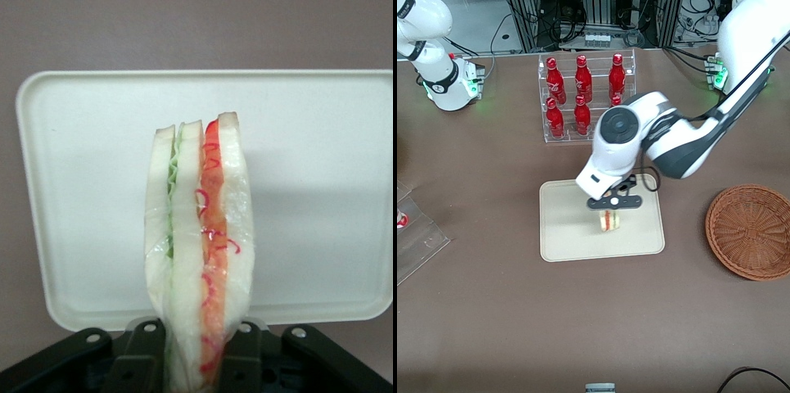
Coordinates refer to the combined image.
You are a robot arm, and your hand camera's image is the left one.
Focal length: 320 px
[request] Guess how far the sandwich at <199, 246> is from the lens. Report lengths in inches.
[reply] The sandwich at <199, 246> sits about 4.9 in away.
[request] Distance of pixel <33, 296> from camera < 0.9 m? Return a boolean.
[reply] True
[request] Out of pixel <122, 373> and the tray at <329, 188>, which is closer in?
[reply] Pixel <122, 373> is nearer the lens.
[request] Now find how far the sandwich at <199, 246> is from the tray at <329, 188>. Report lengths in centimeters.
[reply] Looks like 24.3 cm.
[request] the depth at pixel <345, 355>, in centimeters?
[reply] Estimated at 9.6 cm.
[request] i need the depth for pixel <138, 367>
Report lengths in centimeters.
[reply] I'd estimate 9.0 cm.
